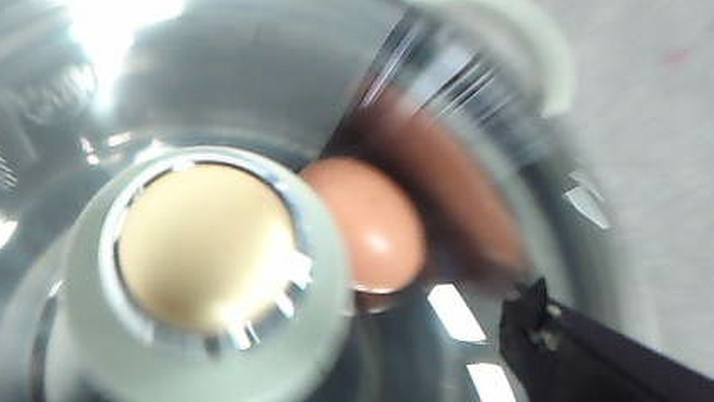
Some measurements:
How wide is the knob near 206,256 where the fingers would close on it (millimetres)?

40

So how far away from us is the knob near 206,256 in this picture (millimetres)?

174

